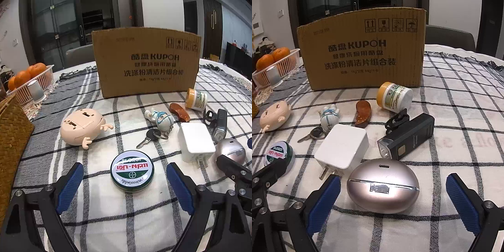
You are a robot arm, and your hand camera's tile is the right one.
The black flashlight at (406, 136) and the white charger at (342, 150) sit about 6.6 centimeters from each other.
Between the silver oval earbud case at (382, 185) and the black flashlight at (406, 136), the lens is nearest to the silver oval earbud case.
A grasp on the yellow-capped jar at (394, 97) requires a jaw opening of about 5.0 centimeters.
